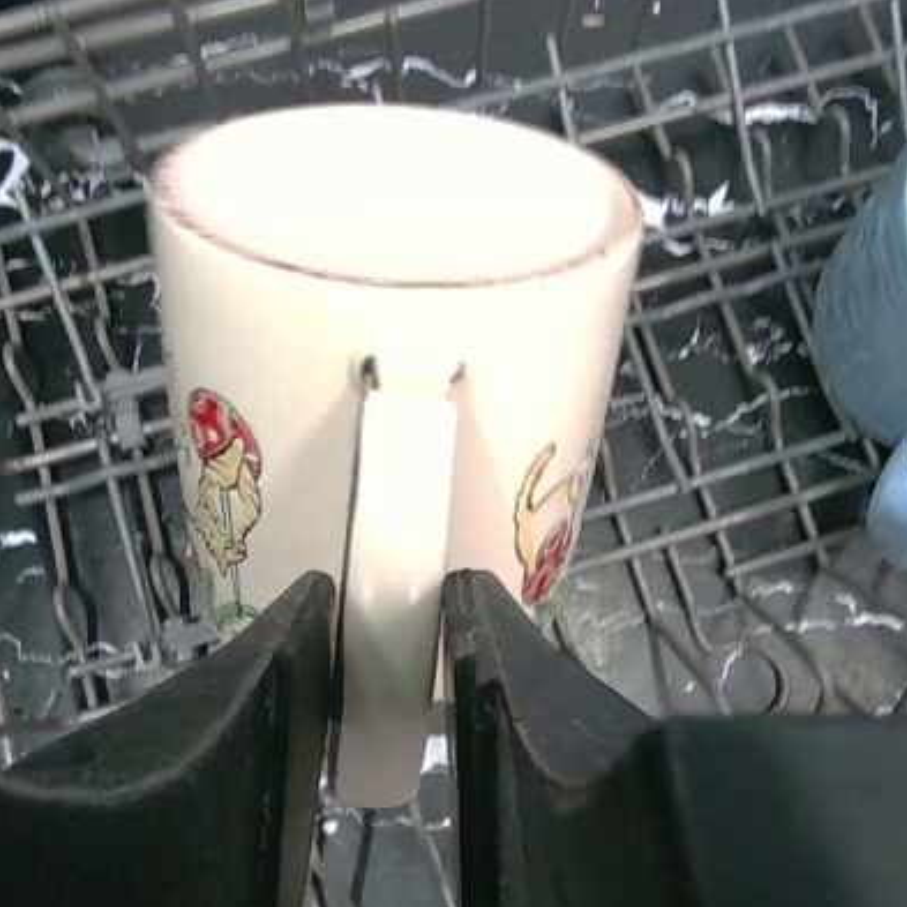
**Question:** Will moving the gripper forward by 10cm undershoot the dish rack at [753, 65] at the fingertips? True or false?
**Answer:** true

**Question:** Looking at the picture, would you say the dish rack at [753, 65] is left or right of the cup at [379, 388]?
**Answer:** right

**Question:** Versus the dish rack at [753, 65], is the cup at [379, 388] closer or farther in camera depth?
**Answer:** closer

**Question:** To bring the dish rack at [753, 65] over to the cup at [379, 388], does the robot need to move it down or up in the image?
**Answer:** down

